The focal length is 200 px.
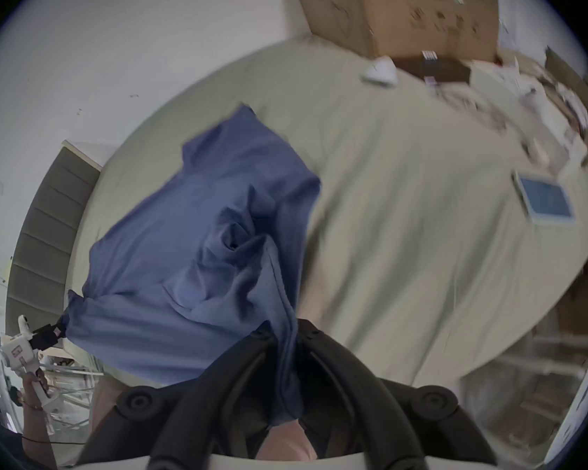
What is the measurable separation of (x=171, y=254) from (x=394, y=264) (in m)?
0.29

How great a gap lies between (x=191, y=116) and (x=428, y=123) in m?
0.59

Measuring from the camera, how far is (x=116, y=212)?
1.358ft

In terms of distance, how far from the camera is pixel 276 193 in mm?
234

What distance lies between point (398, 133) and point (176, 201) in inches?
14.35

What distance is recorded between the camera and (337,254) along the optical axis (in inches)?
7.67

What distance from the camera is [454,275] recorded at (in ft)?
0.49

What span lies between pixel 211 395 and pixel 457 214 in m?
0.25

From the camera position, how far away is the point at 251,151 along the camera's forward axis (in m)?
0.29

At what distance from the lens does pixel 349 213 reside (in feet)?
0.68

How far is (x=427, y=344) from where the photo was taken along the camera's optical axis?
13.5 cm

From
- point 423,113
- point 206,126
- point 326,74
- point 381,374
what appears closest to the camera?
point 381,374

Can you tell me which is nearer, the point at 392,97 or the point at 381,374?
the point at 381,374

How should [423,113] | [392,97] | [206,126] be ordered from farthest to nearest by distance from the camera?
[206,126] → [392,97] → [423,113]

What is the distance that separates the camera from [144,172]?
0.43m

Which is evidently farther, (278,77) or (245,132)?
(278,77)

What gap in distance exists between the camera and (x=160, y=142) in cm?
48.0

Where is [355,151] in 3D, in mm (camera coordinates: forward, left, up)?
(238, -80, 110)

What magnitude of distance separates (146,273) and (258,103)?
39.8 centimetres

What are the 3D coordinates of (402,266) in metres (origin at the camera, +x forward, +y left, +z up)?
(0.170, -0.104, -0.029)

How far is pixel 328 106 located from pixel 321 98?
1.29 inches

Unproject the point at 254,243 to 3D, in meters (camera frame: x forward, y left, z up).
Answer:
(0.201, 0.041, -0.008)
